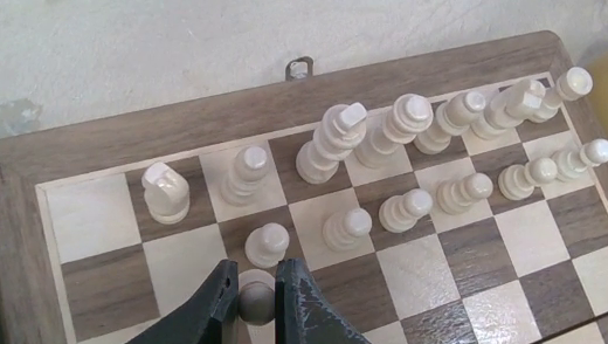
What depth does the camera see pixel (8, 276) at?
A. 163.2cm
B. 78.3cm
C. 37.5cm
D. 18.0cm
D
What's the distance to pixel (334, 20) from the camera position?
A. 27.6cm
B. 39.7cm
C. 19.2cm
A
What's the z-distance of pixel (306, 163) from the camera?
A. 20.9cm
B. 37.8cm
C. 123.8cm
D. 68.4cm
A
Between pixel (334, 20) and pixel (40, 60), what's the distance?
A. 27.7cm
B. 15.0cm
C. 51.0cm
B
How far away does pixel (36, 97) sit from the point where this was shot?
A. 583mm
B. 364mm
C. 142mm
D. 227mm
D
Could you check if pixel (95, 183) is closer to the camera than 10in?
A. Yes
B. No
A
